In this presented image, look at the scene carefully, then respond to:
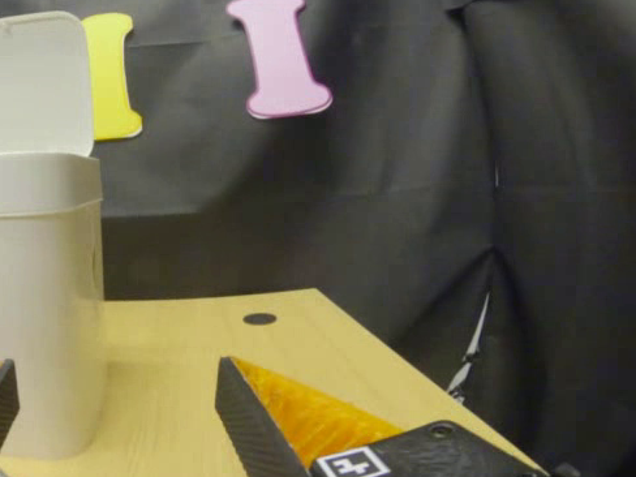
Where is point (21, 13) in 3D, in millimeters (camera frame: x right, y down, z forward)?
(-593, -566, 604)

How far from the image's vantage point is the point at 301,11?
0.732 meters

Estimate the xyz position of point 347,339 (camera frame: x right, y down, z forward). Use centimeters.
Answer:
(5.3, 16.3, 59.7)

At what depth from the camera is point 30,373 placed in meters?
0.236

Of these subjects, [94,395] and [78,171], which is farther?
[94,395]

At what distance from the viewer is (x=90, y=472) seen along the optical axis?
0.266 meters

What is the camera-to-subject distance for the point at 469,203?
85.7 cm

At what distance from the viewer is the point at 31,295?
226 mm

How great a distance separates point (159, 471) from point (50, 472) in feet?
0.306

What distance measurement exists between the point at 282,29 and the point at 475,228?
0.608 m

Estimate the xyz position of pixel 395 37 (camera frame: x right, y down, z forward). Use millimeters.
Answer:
(206, -445, 778)

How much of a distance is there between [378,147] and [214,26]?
424mm

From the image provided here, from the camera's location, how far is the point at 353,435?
0.107 metres

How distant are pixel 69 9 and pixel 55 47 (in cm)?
49.7

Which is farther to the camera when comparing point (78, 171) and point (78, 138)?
point (78, 138)

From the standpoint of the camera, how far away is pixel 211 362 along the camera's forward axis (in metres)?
0.515

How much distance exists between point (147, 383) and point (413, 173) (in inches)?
25.16

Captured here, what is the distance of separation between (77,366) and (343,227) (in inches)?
23.98

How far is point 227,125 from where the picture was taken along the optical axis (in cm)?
73.3

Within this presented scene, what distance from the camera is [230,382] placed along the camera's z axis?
0.141m

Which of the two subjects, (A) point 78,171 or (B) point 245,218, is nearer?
(A) point 78,171

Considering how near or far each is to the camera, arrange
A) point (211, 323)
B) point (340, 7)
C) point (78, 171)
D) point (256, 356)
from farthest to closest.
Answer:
1. point (340, 7)
2. point (211, 323)
3. point (256, 356)
4. point (78, 171)

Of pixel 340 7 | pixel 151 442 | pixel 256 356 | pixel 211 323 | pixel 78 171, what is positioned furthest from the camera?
pixel 340 7
